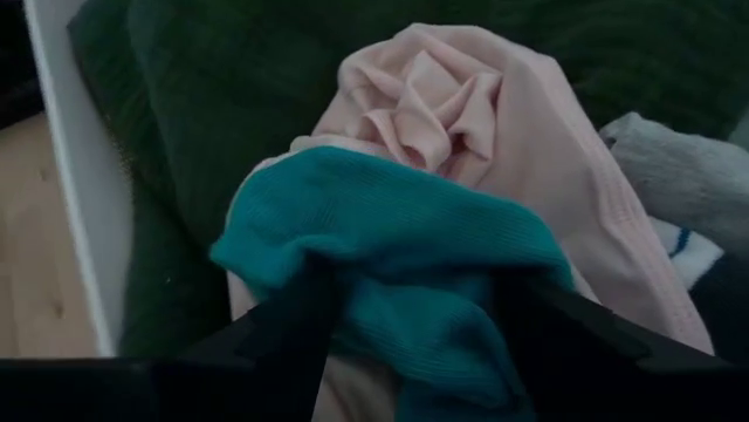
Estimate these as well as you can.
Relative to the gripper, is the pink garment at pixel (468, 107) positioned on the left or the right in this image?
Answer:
right
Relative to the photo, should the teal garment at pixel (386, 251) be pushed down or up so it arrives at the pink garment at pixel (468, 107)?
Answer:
up
